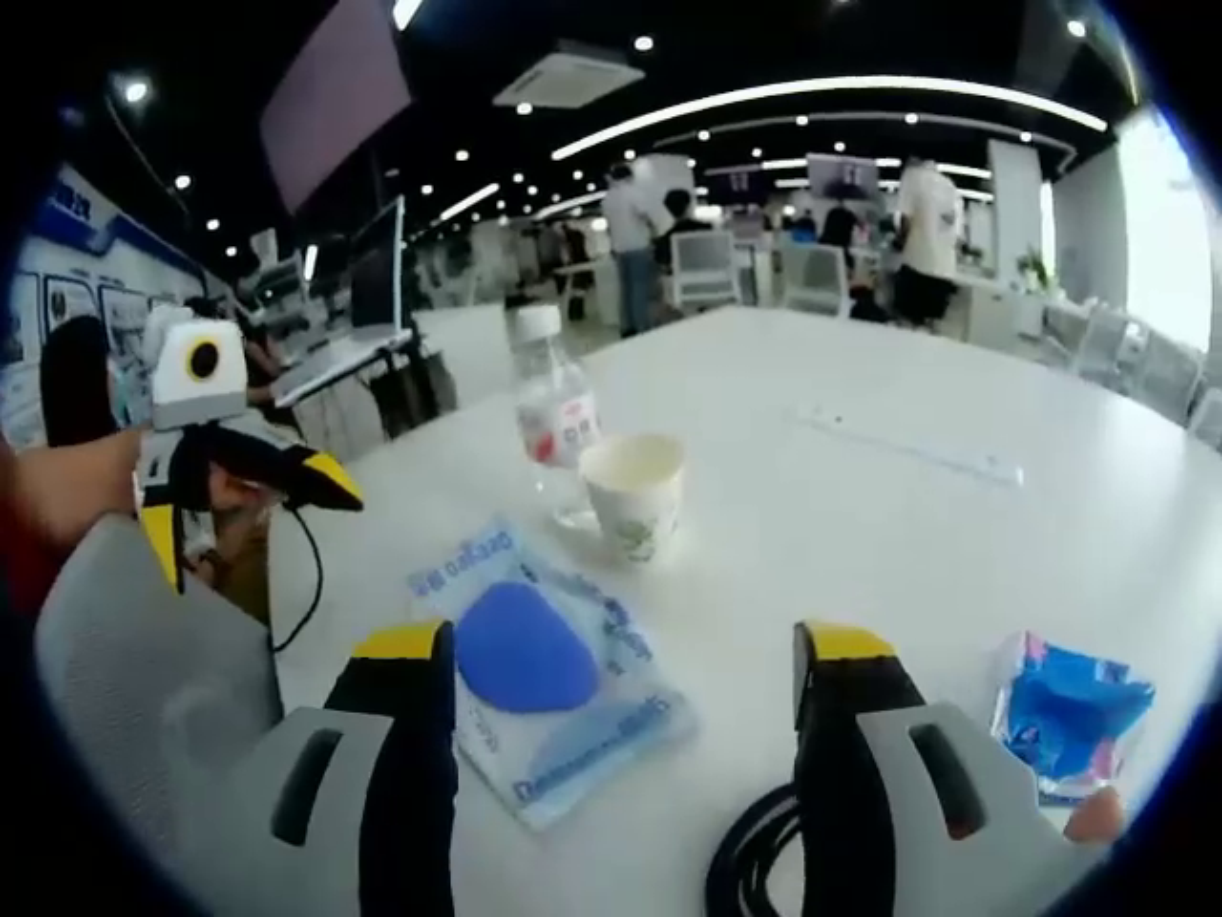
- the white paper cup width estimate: 5.5 cm.
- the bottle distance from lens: 28.4 cm.
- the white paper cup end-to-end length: 8.7 cm.
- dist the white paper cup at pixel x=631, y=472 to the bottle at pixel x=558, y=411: 6.7 cm.
